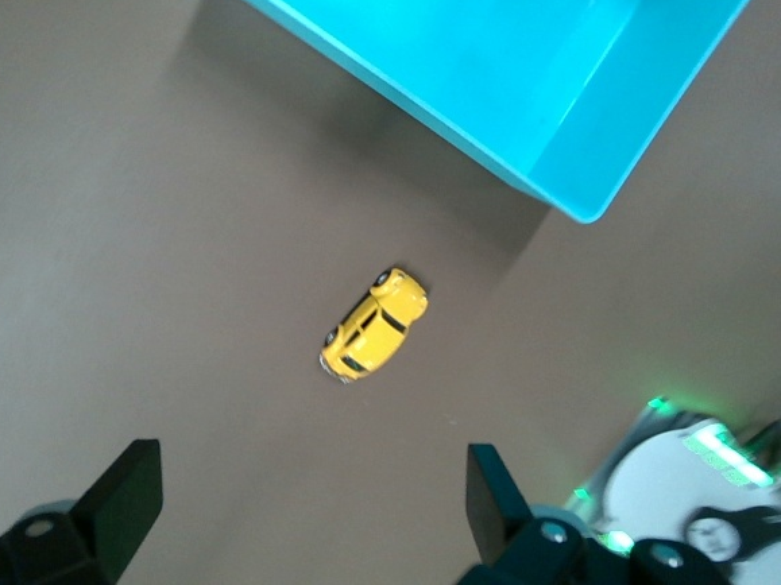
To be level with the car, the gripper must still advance 27.1 cm.
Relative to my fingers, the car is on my right.
